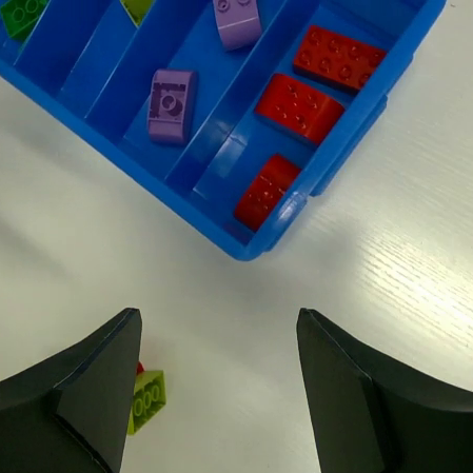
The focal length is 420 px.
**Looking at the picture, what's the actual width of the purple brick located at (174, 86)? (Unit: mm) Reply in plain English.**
The purple brick located at (174, 86) has a width of 37 mm.

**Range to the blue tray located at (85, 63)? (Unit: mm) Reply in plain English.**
The camera sees the blue tray located at (85, 63) at a depth of 378 mm.

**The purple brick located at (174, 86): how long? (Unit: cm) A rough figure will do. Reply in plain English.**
A ruler laid along the purple brick located at (174, 86) would read about 6 cm.

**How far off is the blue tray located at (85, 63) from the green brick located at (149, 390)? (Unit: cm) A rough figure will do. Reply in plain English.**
The green brick located at (149, 390) and the blue tray located at (85, 63) are 30 cm apart.

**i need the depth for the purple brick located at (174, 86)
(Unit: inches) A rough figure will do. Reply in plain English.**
The range from the camera to the purple brick located at (174, 86) is 13 in.

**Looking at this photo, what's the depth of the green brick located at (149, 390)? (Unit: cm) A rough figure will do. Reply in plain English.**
In camera coordinates, the green brick located at (149, 390) has a depth of 35 cm.

